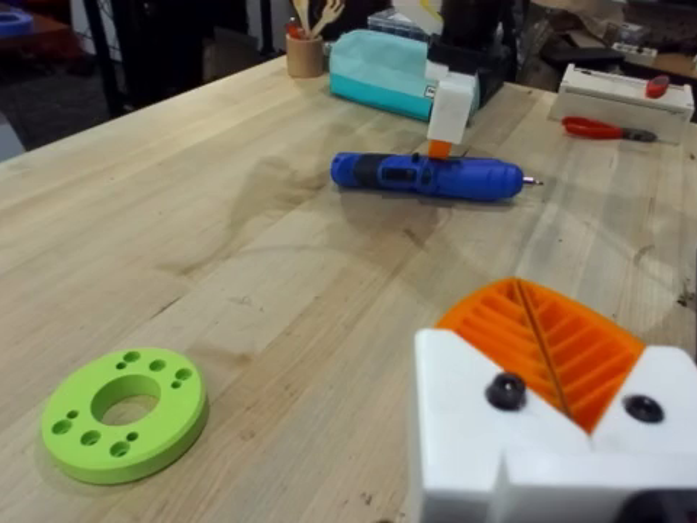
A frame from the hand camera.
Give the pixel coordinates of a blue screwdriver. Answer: (423,173)
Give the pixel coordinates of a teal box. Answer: (381,73)
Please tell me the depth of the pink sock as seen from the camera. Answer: I can't spot any pink sock.
